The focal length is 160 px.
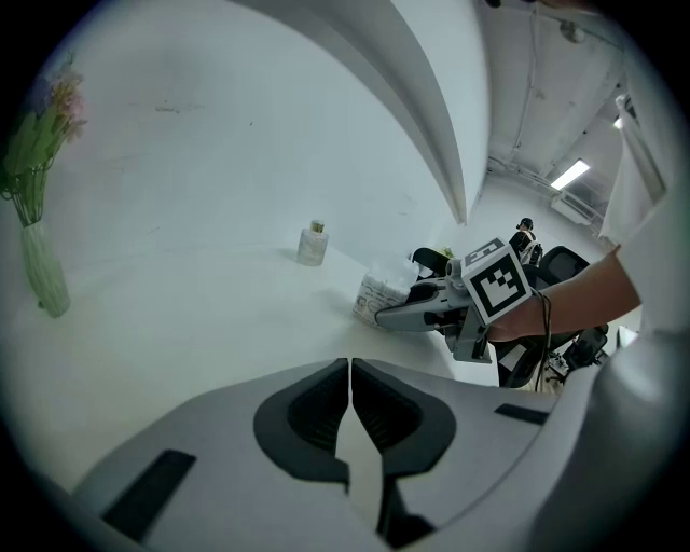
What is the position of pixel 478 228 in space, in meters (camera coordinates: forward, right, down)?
(3.239, 3.159, -1.221)

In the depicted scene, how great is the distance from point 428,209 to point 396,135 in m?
0.857

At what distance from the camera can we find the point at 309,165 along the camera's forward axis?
395 millimetres

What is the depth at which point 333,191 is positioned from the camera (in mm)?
502

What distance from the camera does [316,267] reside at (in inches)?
15.27

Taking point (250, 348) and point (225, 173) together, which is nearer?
point (250, 348)

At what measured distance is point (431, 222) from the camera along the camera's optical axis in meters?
1.506

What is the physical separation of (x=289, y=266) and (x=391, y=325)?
0.831 ft

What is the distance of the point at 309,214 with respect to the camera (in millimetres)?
481

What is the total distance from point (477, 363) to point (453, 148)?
1170 millimetres

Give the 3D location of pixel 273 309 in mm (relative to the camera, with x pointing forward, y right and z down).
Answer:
(229, -111, 47)

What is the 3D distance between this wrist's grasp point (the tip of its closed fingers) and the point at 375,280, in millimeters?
133

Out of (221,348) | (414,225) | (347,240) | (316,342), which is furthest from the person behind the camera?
(414,225)

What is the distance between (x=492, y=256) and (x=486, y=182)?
15.944 ft

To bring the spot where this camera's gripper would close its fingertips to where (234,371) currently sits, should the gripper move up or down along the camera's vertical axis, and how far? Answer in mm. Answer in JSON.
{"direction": "down", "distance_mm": 42}

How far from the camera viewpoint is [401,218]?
0.961m

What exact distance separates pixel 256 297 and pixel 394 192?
0.806m

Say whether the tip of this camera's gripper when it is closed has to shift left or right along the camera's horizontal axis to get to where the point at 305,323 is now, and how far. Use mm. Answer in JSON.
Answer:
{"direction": "left", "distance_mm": 68}

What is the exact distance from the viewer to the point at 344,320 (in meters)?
0.258

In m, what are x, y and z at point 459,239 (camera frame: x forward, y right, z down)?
(3.563, 2.811, -0.966)

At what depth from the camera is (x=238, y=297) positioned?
0.224 metres

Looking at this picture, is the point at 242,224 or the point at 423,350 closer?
the point at 423,350

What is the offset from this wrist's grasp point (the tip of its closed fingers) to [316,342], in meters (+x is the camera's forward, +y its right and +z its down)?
(0.094, -0.049, 0.031)

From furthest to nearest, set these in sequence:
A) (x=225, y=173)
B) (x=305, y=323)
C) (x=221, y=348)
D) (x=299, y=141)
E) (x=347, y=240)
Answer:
(x=347, y=240) > (x=299, y=141) > (x=225, y=173) > (x=305, y=323) > (x=221, y=348)

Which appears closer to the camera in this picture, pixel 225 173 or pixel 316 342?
pixel 316 342

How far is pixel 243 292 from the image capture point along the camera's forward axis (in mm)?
235

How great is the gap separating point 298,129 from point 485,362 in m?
0.602
